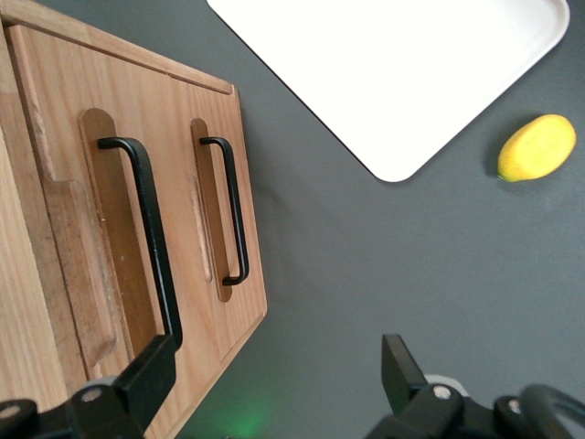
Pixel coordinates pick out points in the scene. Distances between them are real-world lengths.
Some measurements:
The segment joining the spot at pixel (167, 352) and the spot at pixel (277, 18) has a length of 45.5 cm.
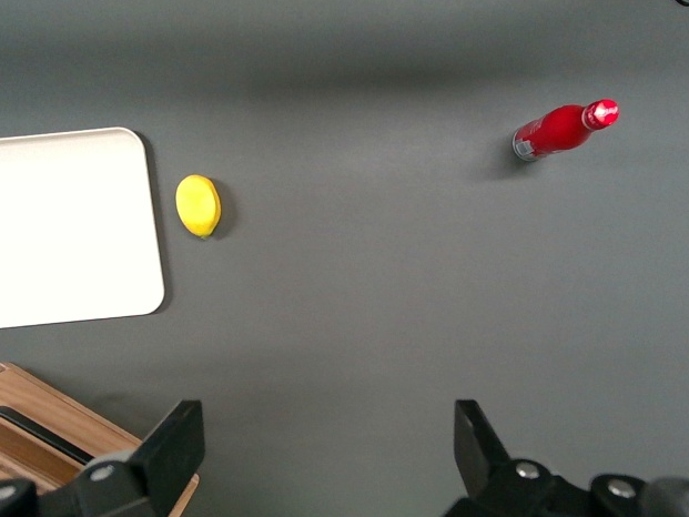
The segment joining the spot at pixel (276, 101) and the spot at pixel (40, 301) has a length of 45.5 cm.
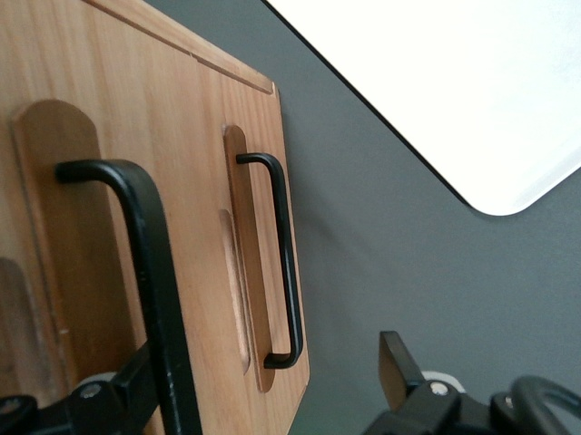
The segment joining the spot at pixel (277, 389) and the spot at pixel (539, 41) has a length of 37.8 cm.
